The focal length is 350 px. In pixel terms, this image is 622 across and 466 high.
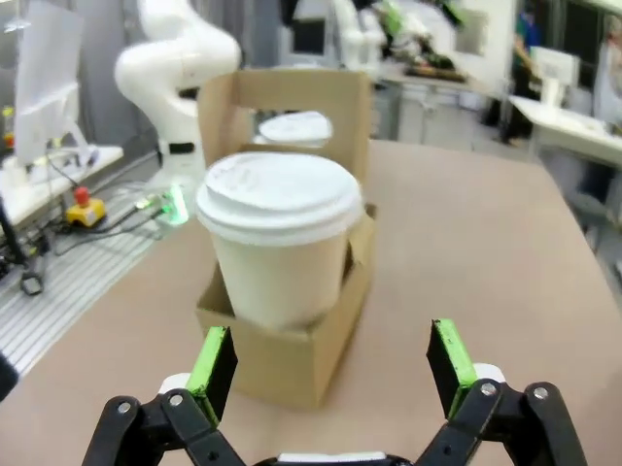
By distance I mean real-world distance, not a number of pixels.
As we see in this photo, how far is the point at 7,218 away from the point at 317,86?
1.790ft

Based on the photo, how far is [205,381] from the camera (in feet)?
0.350

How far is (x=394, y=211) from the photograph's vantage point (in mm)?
505

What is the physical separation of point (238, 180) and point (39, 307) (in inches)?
24.20

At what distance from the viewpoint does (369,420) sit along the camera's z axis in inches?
9.38

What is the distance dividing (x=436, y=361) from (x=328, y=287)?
3.30 inches

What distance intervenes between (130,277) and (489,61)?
6.325 meters

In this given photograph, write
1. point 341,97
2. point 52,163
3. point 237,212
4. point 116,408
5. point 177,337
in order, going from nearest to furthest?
point 116,408 < point 237,212 < point 341,97 < point 177,337 < point 52,163

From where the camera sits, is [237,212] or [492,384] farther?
[237,212]

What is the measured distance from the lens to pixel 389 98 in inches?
76.93

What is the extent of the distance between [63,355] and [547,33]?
22.023 ft

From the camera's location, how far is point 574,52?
4088 millimetres

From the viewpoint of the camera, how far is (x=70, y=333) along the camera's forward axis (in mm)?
305

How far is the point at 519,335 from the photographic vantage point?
0.968 feet

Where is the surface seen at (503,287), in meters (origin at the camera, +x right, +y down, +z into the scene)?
(0.217, 0.053, 0.355)

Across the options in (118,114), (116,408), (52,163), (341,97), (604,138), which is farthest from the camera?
(118,114)

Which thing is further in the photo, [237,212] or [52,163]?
[52,163]

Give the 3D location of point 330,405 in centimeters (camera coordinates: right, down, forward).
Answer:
(1.5, 12.6, 25.2)

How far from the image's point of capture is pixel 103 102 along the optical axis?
282.2cm

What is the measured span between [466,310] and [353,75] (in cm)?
25.5

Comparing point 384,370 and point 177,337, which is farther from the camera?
point 177,337

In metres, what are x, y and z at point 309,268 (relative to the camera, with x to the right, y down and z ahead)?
(-0.001, 0.014, 0.180)

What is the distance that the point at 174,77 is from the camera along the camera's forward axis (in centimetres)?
59.3
